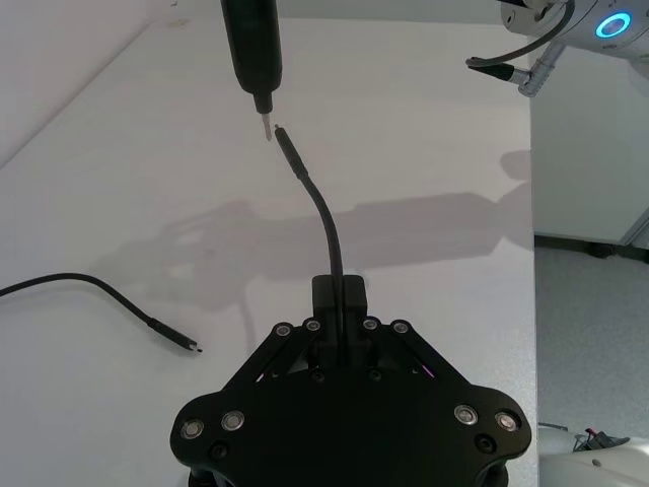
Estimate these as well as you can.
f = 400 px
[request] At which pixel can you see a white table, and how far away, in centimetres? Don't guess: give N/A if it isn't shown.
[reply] (456, 255), 28.9 centimeters
